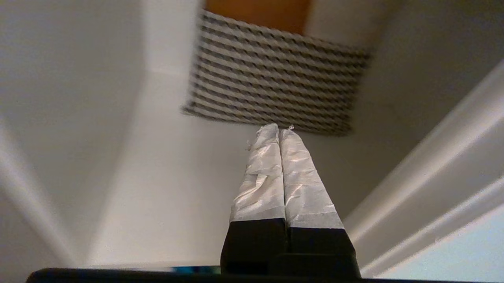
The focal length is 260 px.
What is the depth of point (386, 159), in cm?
67.6
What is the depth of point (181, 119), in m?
0.630
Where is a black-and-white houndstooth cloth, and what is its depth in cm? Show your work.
Position in the image: (273, 76)
Endpoints: (195, 61), (354, 100)
Size in the image = √((354 − 195)² + (100 − 61)²) = 164 px
True size ≈ 44.3 cm
Distance = focal length × true size ÷ size in the image = 260 × 44.3 ÷ 164 = 70.2 cm
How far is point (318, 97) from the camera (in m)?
0.689
